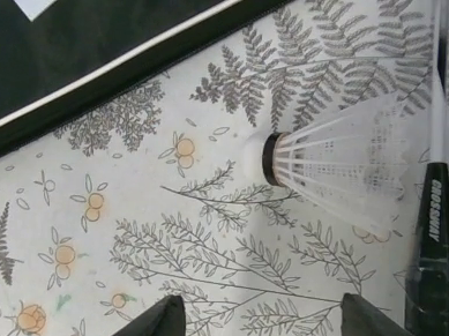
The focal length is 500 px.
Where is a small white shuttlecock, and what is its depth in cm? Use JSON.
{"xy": [336, 159], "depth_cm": 25.4}
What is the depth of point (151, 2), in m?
0.259
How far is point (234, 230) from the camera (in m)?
0.267
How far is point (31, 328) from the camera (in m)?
0.293
